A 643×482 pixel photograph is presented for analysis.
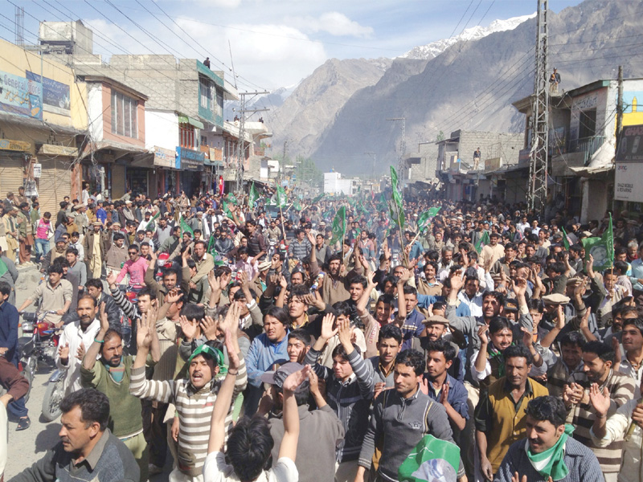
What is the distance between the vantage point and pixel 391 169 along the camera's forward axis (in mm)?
8875

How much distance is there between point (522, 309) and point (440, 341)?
5.28ft

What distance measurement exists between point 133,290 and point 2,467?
504cm

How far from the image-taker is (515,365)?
12.7 ft

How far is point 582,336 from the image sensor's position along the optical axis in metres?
4.42

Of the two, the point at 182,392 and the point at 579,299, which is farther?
the point at 579,299

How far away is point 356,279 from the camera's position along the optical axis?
6.36 m

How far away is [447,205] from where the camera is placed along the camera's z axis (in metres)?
35.4

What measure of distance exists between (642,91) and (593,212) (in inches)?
173

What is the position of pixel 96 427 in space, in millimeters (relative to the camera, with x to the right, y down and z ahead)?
(-1211, 1007, 3146)

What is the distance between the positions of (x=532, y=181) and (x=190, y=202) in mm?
15677

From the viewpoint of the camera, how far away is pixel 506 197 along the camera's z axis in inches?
1233

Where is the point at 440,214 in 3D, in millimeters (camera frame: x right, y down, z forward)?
(4753, -1047, 23406)

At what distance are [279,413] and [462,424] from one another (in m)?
1.27

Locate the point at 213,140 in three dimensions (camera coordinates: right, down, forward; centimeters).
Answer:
(-749, -694, 4047)

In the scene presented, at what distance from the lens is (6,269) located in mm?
7922

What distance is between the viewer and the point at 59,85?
19562mm

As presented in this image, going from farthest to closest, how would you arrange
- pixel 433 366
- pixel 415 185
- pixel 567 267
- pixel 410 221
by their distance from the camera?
pixel 415 185
pixel 410 221
pixel 567 267
pixel 433 366

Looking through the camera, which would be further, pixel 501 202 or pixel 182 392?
pixel 501 202

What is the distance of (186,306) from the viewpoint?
5.04 meters

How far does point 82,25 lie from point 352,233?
2602 centimetres

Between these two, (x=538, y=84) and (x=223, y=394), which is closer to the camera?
(x=223, y=394)

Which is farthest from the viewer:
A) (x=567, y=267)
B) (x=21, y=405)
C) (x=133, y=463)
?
(x=567, y=267)
